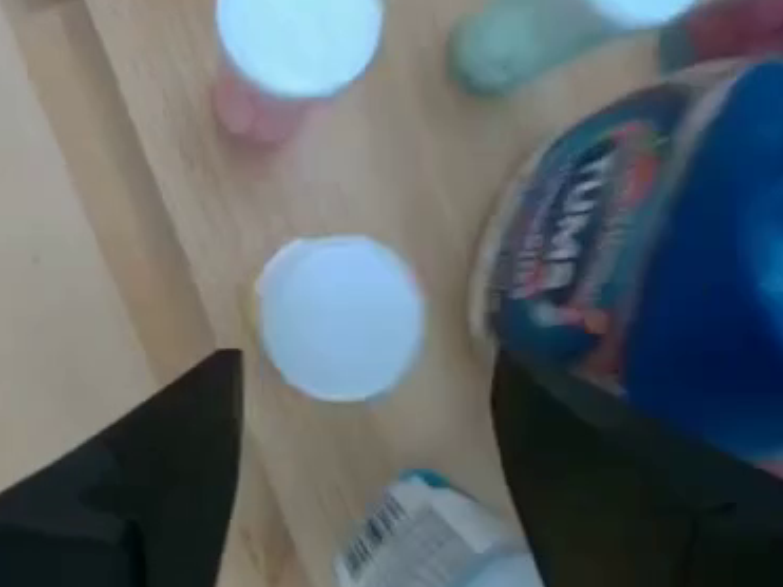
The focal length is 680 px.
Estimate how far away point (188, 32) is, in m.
0.164
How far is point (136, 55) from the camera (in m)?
0.162
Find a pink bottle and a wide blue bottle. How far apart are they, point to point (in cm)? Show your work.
Pink bottle: at (294, 22), depth ≈ 10.6 cm
Wide blue bottle: at (741, 258), depth ≈ 9.7 cm
Offset across the image ≈ 7.4 cm
Depth offset = 10.6 - 9.7 = 0.9 cm
Straight-line distance = √(offset across the image² + depth offset²) = √(7.4² + 0.9²) = 7.5 cm
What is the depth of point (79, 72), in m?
0.204
